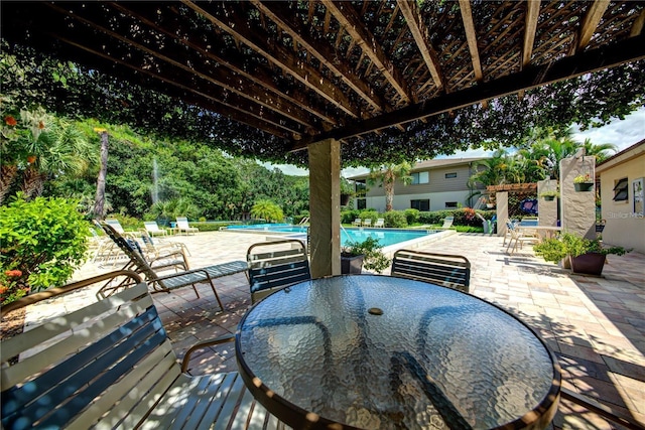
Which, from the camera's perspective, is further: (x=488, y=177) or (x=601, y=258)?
(x=488, y=177)

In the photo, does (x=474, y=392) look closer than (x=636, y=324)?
Yes

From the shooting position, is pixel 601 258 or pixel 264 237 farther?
pixel 264 237

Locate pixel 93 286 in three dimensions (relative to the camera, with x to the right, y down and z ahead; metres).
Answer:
(-3.84, 1.20, 4.15)

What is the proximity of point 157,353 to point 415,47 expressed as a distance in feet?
8.92

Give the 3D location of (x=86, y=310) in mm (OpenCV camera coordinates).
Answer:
(-927, 375, 973)

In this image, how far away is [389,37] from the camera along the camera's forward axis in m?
1.91

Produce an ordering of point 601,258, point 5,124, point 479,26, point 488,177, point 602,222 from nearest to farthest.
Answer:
point 479,26 → point 5,124 → point 601,258 → point 602,222 → point 488,177

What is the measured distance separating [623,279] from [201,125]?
23.2 ft

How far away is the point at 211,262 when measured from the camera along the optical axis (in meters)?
5.97

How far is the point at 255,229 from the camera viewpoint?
14750 millimetres

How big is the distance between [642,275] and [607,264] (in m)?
1.07

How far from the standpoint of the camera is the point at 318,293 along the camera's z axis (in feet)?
5.56

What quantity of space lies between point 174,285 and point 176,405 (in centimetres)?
195

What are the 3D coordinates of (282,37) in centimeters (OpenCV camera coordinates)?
(-31, -137, 191)

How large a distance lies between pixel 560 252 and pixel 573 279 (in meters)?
0.52

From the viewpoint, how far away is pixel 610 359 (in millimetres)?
2047

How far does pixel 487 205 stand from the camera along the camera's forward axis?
15164 millimetres

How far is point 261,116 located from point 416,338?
2.73 m

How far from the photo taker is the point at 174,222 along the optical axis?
1585 centimetres

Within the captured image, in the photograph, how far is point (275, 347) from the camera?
1069 millimetres

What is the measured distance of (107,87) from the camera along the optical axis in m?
2.42

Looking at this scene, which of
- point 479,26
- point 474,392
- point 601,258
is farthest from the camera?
point 601,258
